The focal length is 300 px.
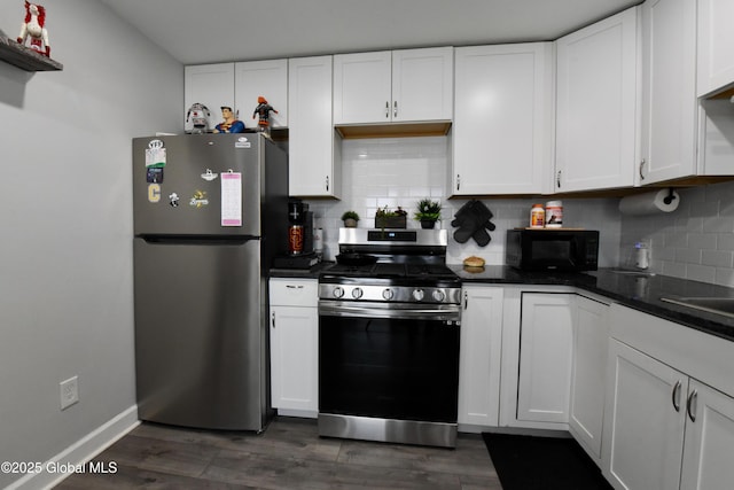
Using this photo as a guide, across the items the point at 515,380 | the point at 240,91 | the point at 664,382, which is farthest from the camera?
the point at 240,91

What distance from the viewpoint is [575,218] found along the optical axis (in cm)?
221

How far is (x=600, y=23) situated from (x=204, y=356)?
302 centimetres

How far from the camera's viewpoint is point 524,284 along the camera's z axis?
1658 millimetres

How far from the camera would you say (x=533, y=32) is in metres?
1.86

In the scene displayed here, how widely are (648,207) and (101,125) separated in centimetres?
315

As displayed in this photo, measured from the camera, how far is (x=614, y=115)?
168 centimetres

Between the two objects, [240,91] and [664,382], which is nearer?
[664,382]

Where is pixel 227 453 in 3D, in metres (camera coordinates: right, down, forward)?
(-0.77, 1.15, 1.63)

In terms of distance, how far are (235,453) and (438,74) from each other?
2.61 metres

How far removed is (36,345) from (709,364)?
8.47 feet

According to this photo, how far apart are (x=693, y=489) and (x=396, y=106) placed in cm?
219

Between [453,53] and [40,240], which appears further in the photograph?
[453,53]

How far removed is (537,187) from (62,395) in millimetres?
2902

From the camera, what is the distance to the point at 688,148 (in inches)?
51.4

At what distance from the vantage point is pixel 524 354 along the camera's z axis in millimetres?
1693

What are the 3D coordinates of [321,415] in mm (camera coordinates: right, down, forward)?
(-266, 1002, 1733)

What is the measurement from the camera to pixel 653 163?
60.4 inches

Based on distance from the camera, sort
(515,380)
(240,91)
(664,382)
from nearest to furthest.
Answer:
(664,382) → (515,380) → (240,91)

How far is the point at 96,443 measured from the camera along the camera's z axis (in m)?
1.62

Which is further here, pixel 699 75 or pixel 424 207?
pixel 424 207

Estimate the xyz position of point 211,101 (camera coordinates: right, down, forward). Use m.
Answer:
(-1.15, -1.06, 2.19)

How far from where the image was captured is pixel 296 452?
1.63 metres
